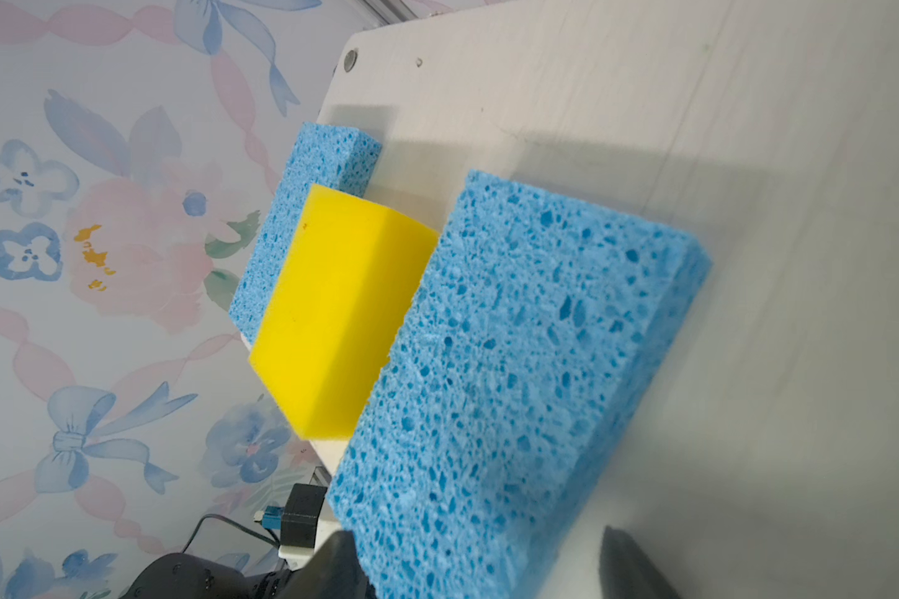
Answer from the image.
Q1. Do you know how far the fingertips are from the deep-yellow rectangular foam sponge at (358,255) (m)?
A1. 0.102 m

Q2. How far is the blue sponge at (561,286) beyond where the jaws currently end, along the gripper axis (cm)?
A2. 3.4 cm

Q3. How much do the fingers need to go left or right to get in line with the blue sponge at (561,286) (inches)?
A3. 0.9 in to the right

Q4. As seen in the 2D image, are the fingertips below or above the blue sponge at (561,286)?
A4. below

